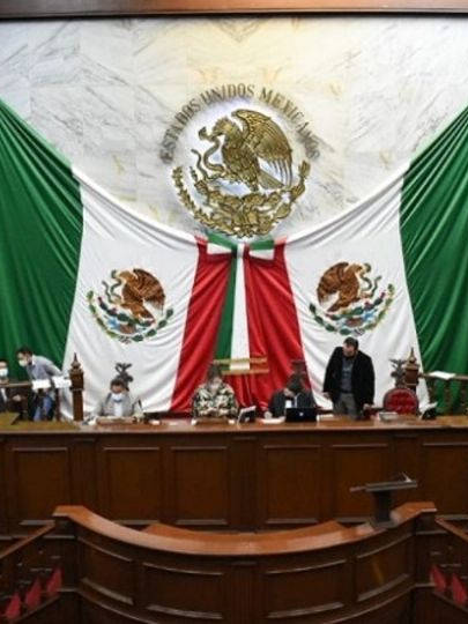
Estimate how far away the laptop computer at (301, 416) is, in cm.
821.9
